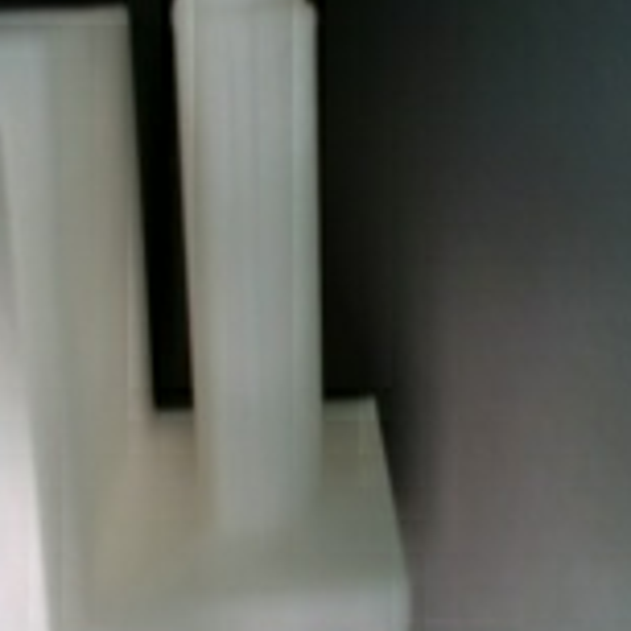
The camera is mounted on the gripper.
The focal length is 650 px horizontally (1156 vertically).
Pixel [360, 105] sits 9 centimetres from the camera.
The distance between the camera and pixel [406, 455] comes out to 10 centimetres.
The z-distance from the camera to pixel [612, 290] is 9 centimetres.
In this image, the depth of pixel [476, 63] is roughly 9 centimetres.
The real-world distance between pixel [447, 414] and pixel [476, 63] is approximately 3 centimetres.
